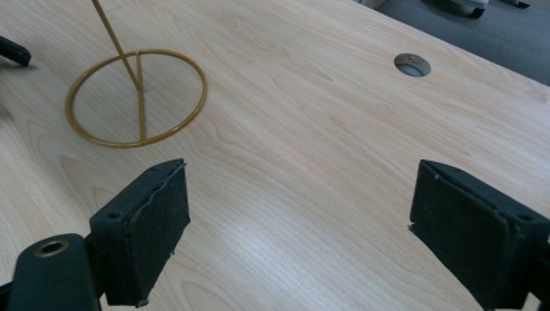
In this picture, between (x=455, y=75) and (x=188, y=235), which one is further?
(x=455, y=75)

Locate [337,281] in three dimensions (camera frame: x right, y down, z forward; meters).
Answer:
(0.051, 0.102, 0.225)

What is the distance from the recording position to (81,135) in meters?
0.29

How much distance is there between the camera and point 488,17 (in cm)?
157.4

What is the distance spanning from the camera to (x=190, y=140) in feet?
0.97

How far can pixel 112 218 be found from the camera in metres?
0.06

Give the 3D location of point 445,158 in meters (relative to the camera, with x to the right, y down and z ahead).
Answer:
(0.181, 0.004, 0.296)

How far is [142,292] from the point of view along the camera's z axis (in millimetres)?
67

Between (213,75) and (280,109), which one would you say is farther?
(213,75)

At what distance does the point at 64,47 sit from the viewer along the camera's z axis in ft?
1.23

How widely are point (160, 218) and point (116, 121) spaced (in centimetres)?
27.6

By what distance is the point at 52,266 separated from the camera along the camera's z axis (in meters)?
0.06

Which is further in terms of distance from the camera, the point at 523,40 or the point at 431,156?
the point at 523,40

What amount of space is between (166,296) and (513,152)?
37.1 cm

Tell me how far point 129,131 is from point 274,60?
0.20 metres

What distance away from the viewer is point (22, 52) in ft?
1.10

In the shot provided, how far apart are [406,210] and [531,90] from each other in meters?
0.27

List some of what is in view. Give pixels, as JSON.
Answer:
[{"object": "wire stand", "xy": [136, 97]}]
